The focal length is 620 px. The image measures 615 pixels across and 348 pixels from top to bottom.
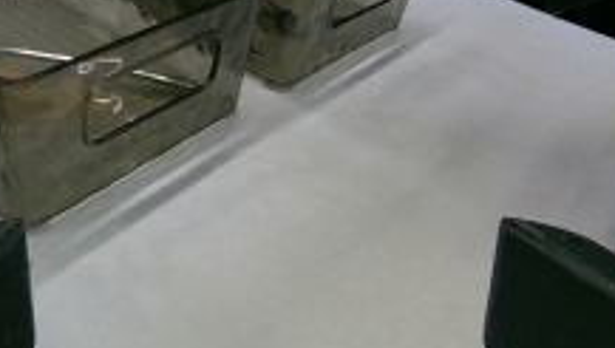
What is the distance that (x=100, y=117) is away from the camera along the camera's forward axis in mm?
292

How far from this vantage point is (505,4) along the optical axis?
0.556 meters

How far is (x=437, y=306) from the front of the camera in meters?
0.273

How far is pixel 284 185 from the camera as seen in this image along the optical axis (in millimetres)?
311

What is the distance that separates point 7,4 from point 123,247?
22.4 cm

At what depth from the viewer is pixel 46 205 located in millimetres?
248

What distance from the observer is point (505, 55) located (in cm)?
48.0

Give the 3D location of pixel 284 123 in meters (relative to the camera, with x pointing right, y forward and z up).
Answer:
(-0.014, 0.353, 0.028)

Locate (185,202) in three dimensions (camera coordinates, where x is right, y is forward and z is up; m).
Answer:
(-0.058, 0.285, -0.013)

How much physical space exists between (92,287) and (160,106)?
10.9 centimetres

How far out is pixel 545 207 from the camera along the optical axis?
34.6 centimetres

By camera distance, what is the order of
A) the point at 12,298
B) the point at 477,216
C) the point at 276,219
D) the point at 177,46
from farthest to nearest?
the point at 477,216 > the point at 276,219 > the point at 177,46 > the point at 12,298

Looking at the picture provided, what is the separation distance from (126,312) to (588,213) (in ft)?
0.825

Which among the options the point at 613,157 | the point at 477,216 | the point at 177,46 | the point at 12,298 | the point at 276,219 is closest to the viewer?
the point at 12,298

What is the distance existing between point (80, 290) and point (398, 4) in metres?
0.312

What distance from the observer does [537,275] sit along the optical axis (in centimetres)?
8.9

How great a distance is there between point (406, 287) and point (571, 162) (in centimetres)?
16.4

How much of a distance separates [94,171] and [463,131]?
224 millimetres

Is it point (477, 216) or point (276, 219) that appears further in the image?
point (477, 216)

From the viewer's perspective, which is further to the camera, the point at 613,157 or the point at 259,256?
the point at 613,157

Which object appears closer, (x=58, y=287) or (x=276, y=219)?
(x=58, y=287)

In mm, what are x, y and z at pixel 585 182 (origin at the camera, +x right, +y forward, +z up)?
(154, 374, -6)

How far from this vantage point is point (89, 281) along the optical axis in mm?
237
